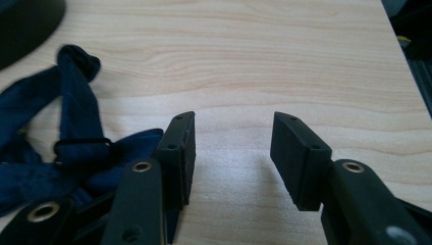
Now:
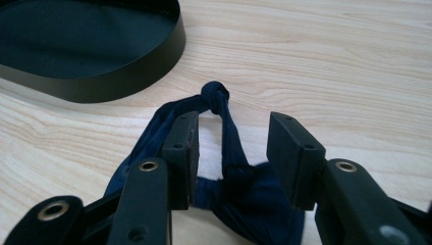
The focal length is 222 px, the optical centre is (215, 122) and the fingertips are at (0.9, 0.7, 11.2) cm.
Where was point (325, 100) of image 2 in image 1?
[219, 59]
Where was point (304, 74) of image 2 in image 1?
[199, 34]
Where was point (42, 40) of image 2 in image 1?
out of view
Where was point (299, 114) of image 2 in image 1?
[189, 77]
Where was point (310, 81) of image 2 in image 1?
[205, 41]
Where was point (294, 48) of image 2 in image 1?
[192, 8]
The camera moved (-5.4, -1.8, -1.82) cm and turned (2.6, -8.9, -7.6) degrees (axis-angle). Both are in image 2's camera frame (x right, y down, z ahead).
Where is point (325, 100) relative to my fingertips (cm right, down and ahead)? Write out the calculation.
In image 1: (219, 59)
Lens distortion: small
Corrected for the turn = (219, 59) rotated by (-2.6, 8.9, 7.6) degrees = (261, 72)
Disparity in x = 261 - 325 = -64 px
Pixels from centre = 261 - 215 = 46 px
Depth = (focal length * move right - pixels from centre * move ahead) / disparity = (222 * (-5.4) - 46 * (-1.82)) / (-64) = (-1198.8 - (-83.72)) / (-64) = -1115.08 / (-64) = 17.4 cm
Right of the camera = (x - centre x) * depth / focal length = (325 - 215) * 17.4 / 222 = 8.6 cm
Down from the camera = (y - centre y) * depth / focal length = (100 - 122) * 17.4 / 222 = -1.7 cm
From the fingertips = (right, down, depth) - fingertips = (8.6, -1.7, 17.4) - (0.9, 0.7, 11.2) = (7.7, -2.4, 6.2) cm
Would closing now pinch that exact spot? no
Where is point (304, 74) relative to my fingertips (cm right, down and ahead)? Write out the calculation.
In image 1: (199, 34)
Lens distortion: small
Corrected for the turn = (199, 34) rotated by (-2.6, 8.9, 7.6) degrees = (244, 46)
Disparity in x = 244 - 304 = -60 px
Pixels from centre = 244 - 215 = 29 px
Depth = (focal length * move right - pixels from centre * move ahead) / disparity = (222 * (-5.4) - 29 * (-1.82)) / (-60) = (-1198.8 - (-52.78)) / (-60) = -1146.02 / (-60) = 19.1 cm
Right of the camera = (x - centre x) * depth / focal length = (304 - 215) * 19.1 / 222 = 7.7 cm
Down from the camera = (y - centre y) * depth / focal length = (74 - 122) * 19.1 / 222 = -4.1 cm
From the fingertips = (right, down, depth) - fingertips = (7.7, -4.1, 19.1) - (0.9, 0.7, 11.2) = (6.8, -4.8, 7.9) cm
Would closing now pinch that exact spot? no
